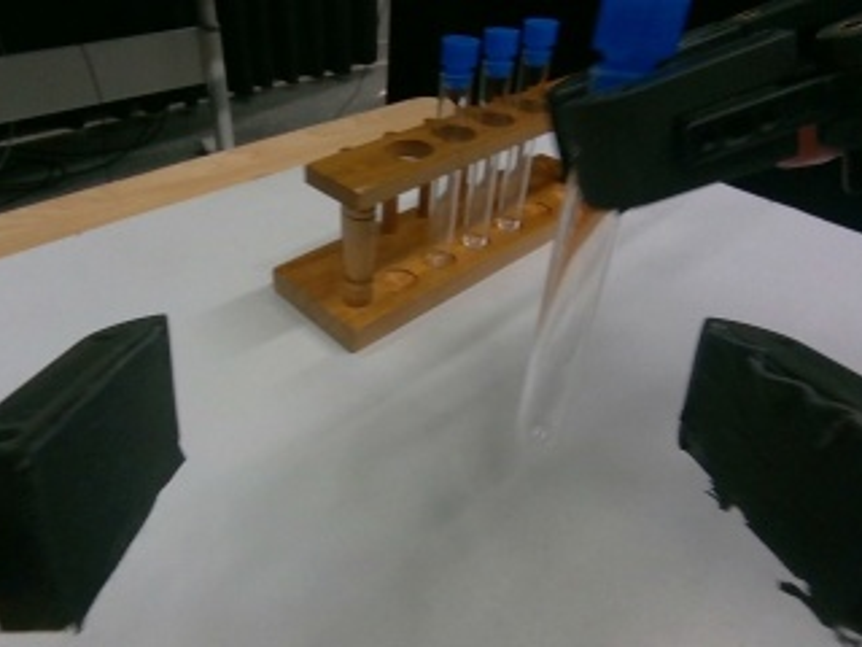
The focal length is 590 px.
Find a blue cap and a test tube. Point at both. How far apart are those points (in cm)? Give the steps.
Blue cap: pixel (637, 33), depth ~ 11.4 cm
Test tube: pixel (459, 47), depth ~ 25.6 cm
Difference across the image ~ 6.6 cm
Depth difference = 25.6 - 11.4 = 14.2 cm
Straight-line distance = sqrt(difference across the image**2 + depth difference**2) = sqrt(6.6**2 + 14.2**2) = 15.7 cm
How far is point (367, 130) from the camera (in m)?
0.546
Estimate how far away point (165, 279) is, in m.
0.326
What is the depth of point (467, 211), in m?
0.324
